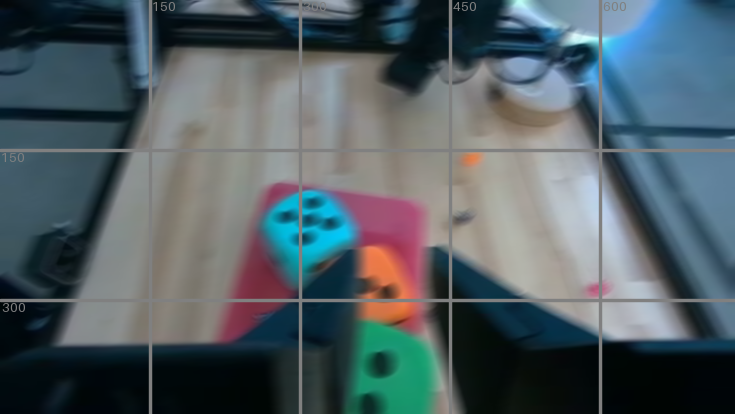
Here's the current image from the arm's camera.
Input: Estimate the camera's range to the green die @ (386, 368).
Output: 24.9 cm
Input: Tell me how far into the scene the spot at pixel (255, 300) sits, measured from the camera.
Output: 42.6 cm
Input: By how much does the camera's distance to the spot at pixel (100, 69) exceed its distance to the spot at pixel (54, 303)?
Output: 143.7 cm
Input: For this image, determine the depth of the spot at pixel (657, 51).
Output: 233.1 cm
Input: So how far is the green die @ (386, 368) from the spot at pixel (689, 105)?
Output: 262.3 cm
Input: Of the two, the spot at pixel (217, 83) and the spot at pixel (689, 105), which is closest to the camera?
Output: The spot at pixel (217, 83)
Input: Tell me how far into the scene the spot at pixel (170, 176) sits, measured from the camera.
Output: 50.9 cm
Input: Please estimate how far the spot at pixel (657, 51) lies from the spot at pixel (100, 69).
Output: 319.9 cm
